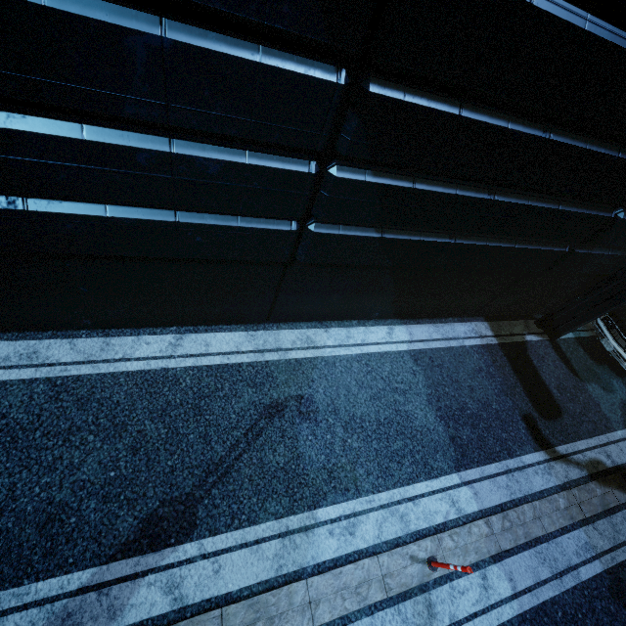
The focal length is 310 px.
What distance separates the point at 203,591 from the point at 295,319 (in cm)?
478

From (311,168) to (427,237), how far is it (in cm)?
255

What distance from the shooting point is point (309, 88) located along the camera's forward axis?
296 centimetres

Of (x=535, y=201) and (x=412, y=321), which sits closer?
(x=535, y=201)

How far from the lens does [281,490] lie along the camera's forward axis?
5.34 metres

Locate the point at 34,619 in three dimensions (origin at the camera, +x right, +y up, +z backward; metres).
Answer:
(-3.40, -3.75, -3.82)

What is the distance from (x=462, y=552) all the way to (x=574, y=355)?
732 centimetres

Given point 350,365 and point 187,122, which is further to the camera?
point 350,365

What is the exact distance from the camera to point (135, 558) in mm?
4367

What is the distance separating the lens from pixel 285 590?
183 inches

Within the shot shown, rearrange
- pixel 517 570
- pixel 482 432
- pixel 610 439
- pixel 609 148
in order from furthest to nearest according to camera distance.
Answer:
pixel 610 439 > pixel 482 432 > pixel 517 570 > pixel 609 148

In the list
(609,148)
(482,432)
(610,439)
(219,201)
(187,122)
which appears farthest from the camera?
(610,439)

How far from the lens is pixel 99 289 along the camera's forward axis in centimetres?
496

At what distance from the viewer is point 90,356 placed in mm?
5605

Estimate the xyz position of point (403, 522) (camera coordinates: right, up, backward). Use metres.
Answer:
(1.63, -3.78, -5.64)

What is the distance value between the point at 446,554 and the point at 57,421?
6928 mm

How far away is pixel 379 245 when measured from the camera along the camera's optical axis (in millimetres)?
5156

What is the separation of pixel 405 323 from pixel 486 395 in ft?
8.61

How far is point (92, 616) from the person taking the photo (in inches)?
156

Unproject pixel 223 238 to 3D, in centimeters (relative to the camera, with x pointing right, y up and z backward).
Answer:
(-123, 103, -432)

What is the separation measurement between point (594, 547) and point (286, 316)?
796 centimetres

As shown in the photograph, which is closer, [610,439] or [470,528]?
[470,528]

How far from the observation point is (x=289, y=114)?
312 centimetres
